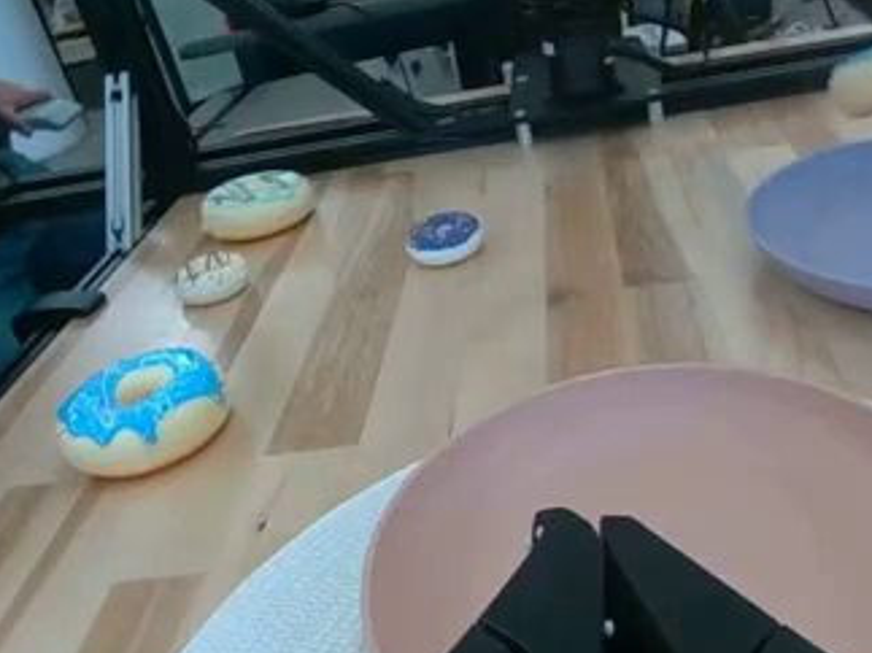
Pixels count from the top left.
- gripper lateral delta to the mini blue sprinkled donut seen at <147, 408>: left 7 inches
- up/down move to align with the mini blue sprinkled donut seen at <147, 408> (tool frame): down 4 inches
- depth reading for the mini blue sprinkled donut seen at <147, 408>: 16 inches
